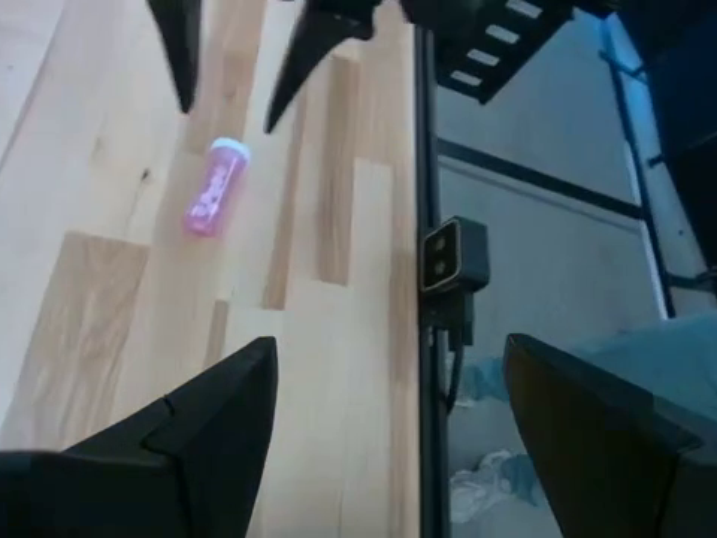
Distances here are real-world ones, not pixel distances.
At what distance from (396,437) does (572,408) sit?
0.801 ft

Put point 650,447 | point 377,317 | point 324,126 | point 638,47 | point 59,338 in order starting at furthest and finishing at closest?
point 638,47, point 324,126, point 377,317, point 59,338, point 650,447

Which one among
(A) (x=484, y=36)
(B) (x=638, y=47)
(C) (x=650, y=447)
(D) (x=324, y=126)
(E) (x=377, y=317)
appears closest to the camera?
(C) (x=650, y=447)

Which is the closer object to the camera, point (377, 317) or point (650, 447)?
point (650, 447)

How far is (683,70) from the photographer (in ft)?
6.741

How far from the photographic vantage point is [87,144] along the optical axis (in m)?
0.299

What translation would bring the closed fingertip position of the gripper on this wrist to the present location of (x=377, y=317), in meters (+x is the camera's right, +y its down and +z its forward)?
(0.005, 0.014, 0.226)

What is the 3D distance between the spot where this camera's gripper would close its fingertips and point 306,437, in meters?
0.197

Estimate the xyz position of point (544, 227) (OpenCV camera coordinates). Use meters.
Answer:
(0.635, -0.140, 1.671)

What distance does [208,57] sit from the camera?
0.362m

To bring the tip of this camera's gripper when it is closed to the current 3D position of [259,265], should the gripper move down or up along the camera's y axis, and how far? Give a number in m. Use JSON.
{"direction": "up", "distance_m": 0.023}

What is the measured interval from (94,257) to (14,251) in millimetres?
40

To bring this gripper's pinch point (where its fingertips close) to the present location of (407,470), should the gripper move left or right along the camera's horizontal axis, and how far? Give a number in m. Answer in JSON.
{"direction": "right", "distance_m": 0.023}

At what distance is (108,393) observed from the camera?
0.253 metres

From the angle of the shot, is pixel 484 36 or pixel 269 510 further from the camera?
pixel 484 36

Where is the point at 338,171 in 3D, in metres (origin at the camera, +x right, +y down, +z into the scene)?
(-0.016, -0.075, 0.370)

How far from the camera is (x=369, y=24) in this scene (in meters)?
0.204

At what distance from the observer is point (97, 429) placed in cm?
24.4

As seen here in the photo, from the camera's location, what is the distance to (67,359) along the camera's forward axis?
0.251 m

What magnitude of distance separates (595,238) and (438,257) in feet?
5.367

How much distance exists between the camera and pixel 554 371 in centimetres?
8.5

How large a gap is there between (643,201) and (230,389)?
224.0 centimetres

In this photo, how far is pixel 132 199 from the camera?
0.976 ft

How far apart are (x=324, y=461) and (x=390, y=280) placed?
133 millimetres

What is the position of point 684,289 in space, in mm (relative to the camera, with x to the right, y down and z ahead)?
(1238, 77, 1851)

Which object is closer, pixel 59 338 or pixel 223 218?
pixel 59 338

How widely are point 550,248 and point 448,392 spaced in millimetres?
1447
